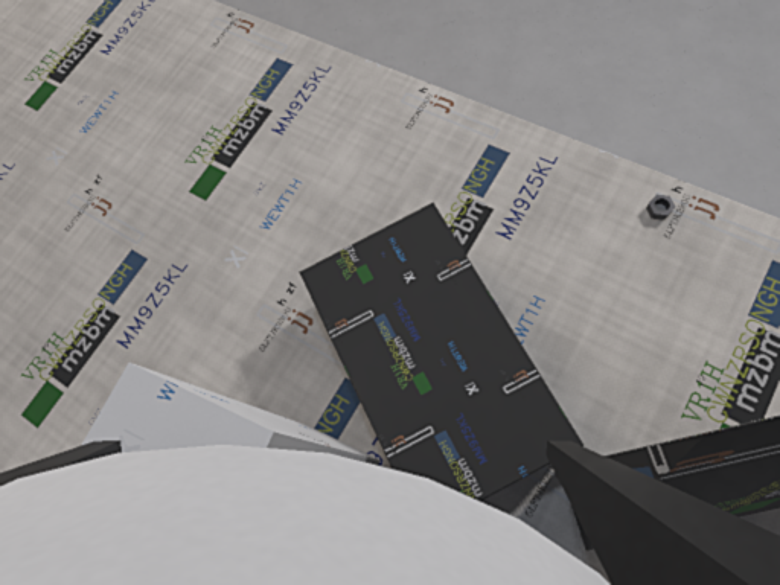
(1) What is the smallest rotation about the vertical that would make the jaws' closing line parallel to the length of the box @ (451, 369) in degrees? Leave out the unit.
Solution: 63
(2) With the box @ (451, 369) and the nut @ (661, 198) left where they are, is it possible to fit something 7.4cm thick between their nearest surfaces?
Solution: Yes.
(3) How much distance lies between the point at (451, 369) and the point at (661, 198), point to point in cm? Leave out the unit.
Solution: 16.9
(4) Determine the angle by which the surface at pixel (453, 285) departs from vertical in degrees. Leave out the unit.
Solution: 90
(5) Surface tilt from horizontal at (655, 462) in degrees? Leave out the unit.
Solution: 90
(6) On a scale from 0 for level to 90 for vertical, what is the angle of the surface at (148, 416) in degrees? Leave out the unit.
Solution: 0
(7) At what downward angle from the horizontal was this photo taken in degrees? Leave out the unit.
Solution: 69
